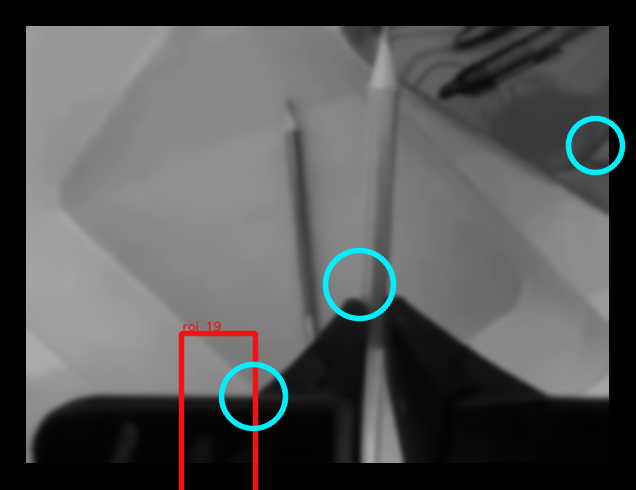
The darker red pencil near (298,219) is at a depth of 22 cm.
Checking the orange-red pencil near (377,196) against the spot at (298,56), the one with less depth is the orange-red pencil near (377,196).
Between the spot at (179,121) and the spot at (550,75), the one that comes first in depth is the spot at (550,75).
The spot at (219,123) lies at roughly 22 cm from the camera.
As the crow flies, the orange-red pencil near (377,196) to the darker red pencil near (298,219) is 13 cm.
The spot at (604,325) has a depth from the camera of 21 cm.
